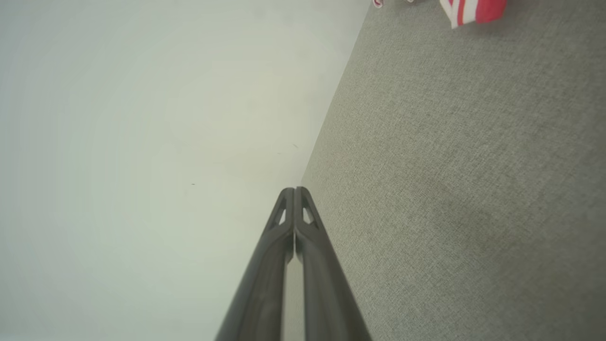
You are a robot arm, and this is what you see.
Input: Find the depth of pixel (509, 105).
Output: I'd estimate 0.138 metres.
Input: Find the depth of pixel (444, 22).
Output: I'd estimate 0.200 metres.
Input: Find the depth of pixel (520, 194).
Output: I'd estimate 0.124 metres.
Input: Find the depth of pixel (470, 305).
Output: I'd estimate 0.136 metres.
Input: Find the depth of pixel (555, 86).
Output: I'd estimate 0.117 metres.
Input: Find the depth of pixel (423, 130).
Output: I'd estimate 0.196 metres.
